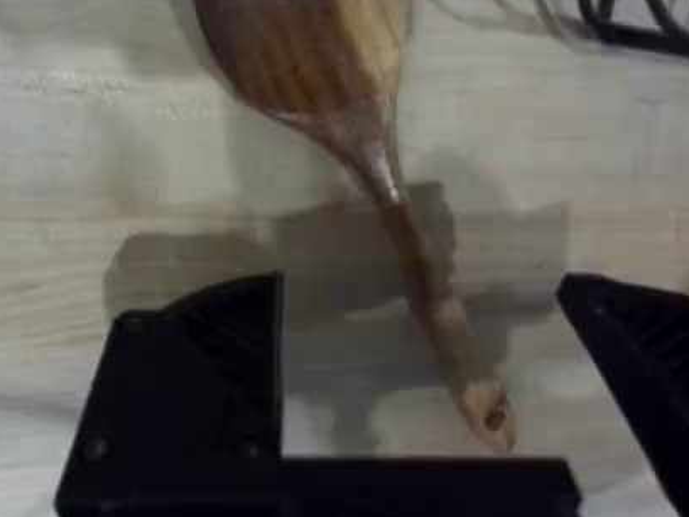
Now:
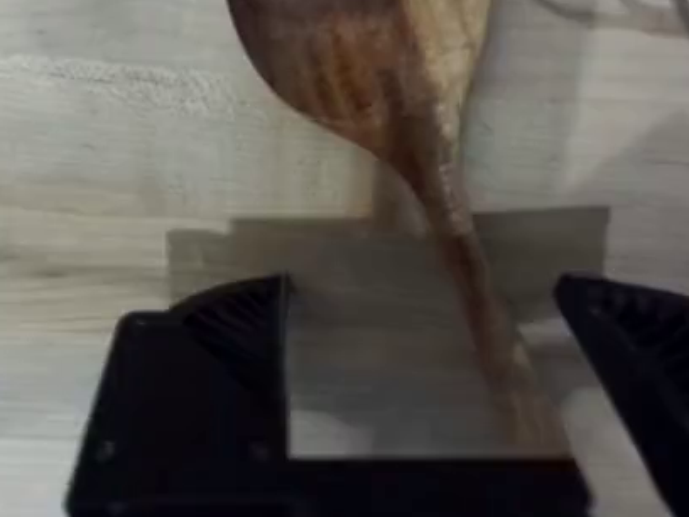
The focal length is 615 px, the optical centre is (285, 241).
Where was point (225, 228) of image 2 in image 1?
[194, 226]
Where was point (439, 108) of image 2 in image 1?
[378, 99]
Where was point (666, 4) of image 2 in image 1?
[532, 10]
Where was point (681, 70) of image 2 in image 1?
[550, 62]
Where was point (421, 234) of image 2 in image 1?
[367, 214]
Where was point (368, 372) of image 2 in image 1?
[332, 349]
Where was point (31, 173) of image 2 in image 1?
[3, 185]
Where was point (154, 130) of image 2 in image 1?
[125, 136]
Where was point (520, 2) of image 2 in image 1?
[428, 10]
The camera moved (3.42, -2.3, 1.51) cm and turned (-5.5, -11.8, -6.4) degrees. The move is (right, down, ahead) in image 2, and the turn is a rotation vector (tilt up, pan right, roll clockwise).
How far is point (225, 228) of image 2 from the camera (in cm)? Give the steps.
Match in image 1: (194, 226)
Lens distortion: small
With the camera's turn undone = (194, 226) rotated by (5.5, 11.8, 6.4) degrees = (327, 164)
Parallax in x = 327 − 225 = 102 px
Pixels from centre = 327 − 285 = 42 px
Depth = (focal length × move right − pixels from centre × move ahead) ÷ parallax = (615 × 3.42 − 42 × 1.51) ÷ 102 = (2103.3 − 63.42) ÷ 102 = 2039.88 ÷ 102 = 20.0 cm
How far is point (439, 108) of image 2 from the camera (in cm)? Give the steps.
Match in image 1: (378, 99)
Lens distortion: small
With the camera's turn undone = (378, 99) rotated by (5.5, 11.8, 6.4) degrees = (539, 45)
Parallax in x = 539 − 439 = 100 px
Pixels from centre = 539 − 285 = 254 px
Depth = (focal length × move right − pixels from centre × move ahead) ÷ parallax = (615 × 3.42 − 254 × 1.51) ÷ 100 = (2103.3 − 383.54) ÷ 100 = 1719.76 ÷ 100 = 17.2 cm
